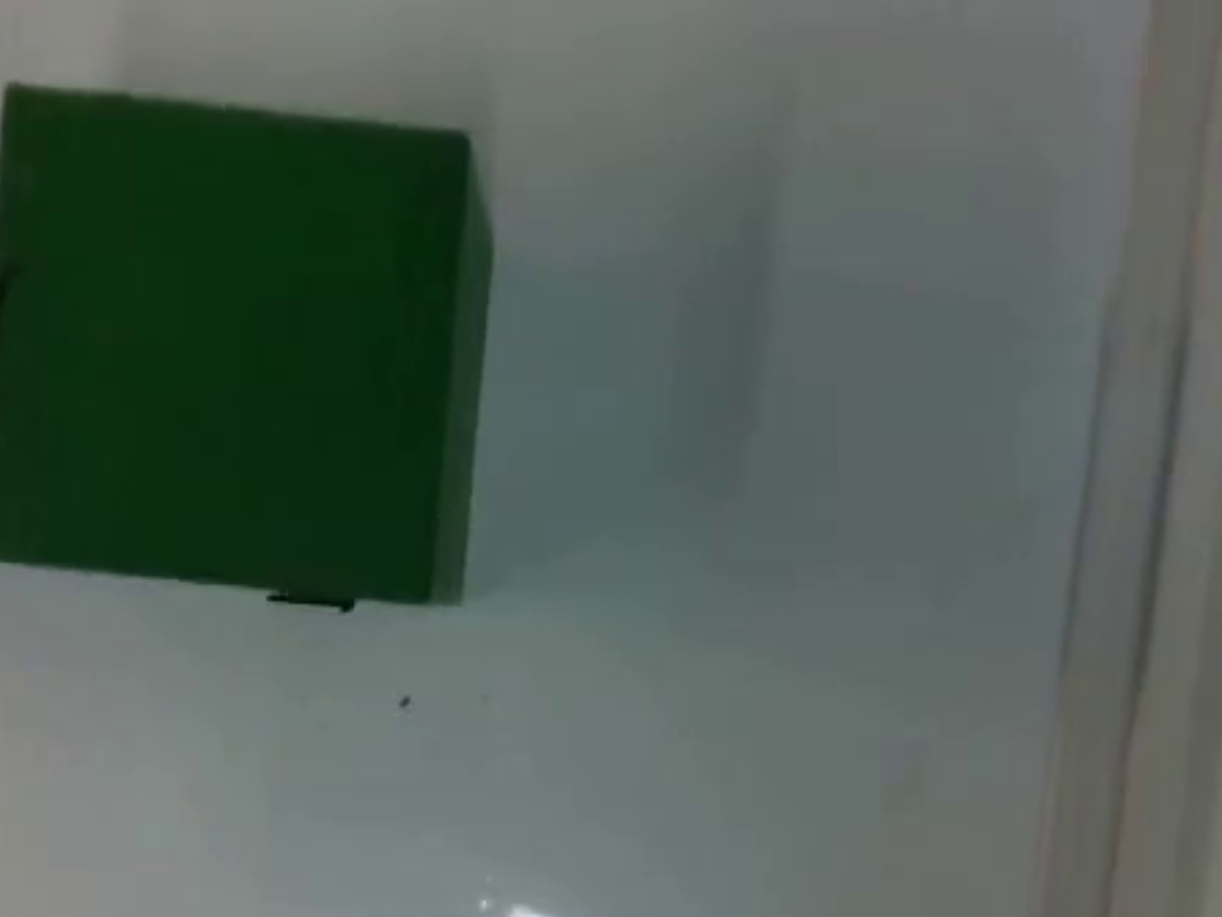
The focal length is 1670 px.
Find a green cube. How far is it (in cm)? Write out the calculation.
Location: (240, 295)
Opposite edges: (209, 579), (255, 112)
Size in pixels = √((255 - 209)² + (579 - 112)²) = 469 px
True size ≈ 4.9 cm
Depth = focal length · true size / size in pixels = 1670 · 4.9 / 469 = 17.4 cm
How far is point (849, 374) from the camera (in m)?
0.225
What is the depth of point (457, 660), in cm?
22.5
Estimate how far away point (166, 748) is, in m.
0.226
